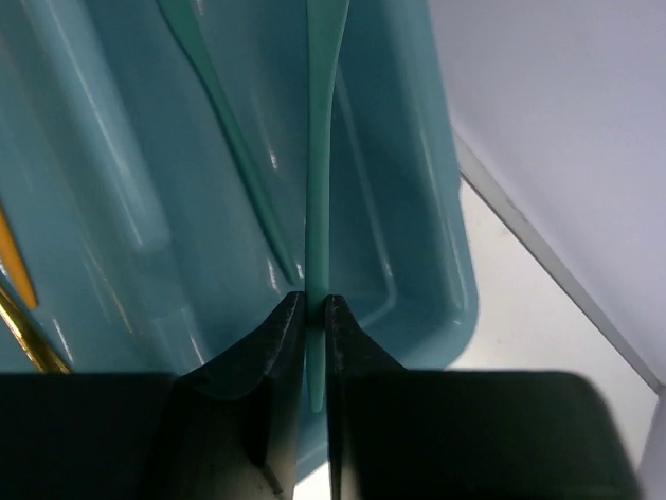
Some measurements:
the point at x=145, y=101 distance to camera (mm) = 187
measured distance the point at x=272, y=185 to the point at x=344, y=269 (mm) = 59
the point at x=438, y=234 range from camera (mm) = 193
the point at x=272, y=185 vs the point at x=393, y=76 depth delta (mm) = 37
